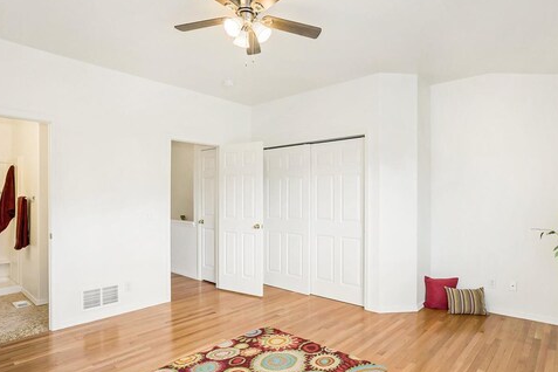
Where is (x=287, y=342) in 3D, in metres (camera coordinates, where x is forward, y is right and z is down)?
(2.97, 0.08, 1.42)

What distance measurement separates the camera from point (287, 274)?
471 centimetres

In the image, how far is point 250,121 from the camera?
17.3 ft

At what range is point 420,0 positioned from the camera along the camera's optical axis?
2.26 meters

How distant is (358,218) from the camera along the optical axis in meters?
3.97

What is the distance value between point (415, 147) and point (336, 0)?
1988 mm

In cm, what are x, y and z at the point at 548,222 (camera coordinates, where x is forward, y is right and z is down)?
(323, 283, 39)

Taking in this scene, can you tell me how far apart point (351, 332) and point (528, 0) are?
3.03 metres

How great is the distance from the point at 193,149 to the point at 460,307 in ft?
14.7

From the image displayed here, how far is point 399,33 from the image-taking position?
2.76 meters

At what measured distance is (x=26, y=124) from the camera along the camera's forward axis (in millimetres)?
4807

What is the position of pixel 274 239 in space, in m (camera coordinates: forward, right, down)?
(4.93, -0.05, 0.80)

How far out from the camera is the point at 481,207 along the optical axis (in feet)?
11.9

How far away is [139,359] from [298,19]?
9.89 feet

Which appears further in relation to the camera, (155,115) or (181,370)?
(155,115)

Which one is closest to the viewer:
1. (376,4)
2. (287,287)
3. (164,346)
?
(376,4)

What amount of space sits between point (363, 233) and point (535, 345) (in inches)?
75.9

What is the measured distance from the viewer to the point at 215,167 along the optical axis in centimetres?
508

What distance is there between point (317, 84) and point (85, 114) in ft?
8.58

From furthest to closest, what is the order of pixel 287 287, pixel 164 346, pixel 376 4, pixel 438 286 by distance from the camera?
pixel 287 287 → pixel 438 286 → pixel 164 346 → pixel 376 4

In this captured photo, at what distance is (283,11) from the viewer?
252 cm

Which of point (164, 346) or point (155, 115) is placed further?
point (155, 115)
